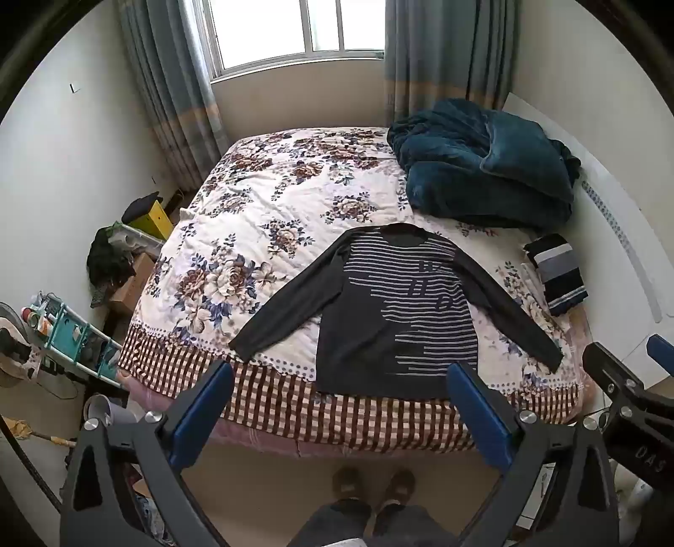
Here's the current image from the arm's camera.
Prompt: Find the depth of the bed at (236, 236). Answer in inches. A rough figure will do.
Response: 38 inches

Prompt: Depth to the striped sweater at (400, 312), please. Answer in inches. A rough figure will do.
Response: 30 inches

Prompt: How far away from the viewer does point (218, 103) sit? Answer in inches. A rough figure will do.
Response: 59 inches

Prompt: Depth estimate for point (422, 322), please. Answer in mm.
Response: 728 millimetres

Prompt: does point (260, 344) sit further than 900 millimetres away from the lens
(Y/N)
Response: N

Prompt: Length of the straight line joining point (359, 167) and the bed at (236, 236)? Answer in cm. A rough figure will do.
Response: 69 centimetres

